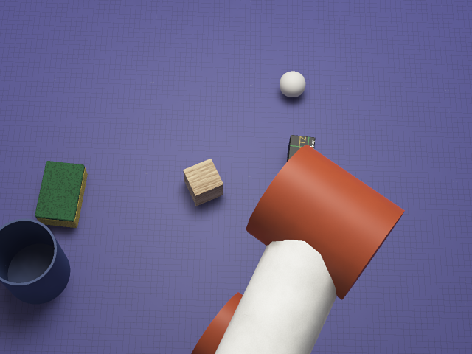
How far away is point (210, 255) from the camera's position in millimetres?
1161

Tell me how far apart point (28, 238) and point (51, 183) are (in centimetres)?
8.5

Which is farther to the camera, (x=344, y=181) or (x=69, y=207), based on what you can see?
(x=69, y=207)

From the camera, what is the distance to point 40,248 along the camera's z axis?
1155 millimetres

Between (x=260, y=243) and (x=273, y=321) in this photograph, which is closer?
(x=273, y=321)

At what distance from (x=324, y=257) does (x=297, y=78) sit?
22.05 inches

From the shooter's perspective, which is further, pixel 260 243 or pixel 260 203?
pixel 260 243

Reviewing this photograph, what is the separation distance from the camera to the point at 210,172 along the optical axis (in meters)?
1.16

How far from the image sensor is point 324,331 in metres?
1.12

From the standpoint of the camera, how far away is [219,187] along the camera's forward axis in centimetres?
116.0

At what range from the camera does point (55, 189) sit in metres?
1.16

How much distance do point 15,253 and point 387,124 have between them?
576mm

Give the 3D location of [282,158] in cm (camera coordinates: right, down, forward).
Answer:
(6.9, -2.8, 121.8)

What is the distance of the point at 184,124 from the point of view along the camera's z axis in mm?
1235

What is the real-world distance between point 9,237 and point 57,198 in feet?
0.30

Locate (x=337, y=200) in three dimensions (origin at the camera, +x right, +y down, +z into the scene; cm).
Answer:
(8.7, 2.0, 70.8)

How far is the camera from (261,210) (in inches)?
28.36

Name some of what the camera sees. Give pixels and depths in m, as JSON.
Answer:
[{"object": "ball", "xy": [292, 84], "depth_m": 1.222}]
